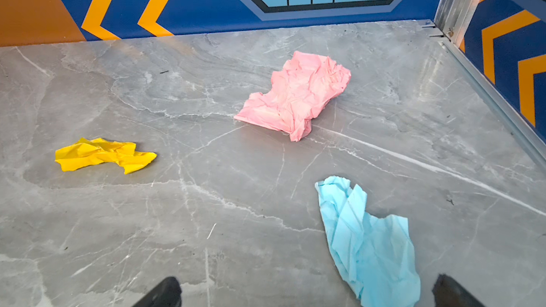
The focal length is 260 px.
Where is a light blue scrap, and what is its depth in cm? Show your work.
Location: (370, 244)
Edges: (331, 253), (408, 235)
Span in the image = √((408 - 331)² + (253 - 235)²) = 79 px
Real span ≈ 5.2 cm
Distance from the camera = focal length · real span / span in the image = 260 · 5.2 / 79 = 17.1 cm
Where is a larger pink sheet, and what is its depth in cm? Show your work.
Location: (311, 78)
Edges: (268, 128), (326, 56)
Span in the image = √((326 - 268)² + (128 - 56)²) = 92 px
Real span ≈ 9.5 cm
Distance from the camera = focal length · real span / span in the image = 260 · 9.5 / 92 = 26.8 cm
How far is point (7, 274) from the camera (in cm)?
17.2
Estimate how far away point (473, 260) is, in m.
0.175
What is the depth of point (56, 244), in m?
0.184
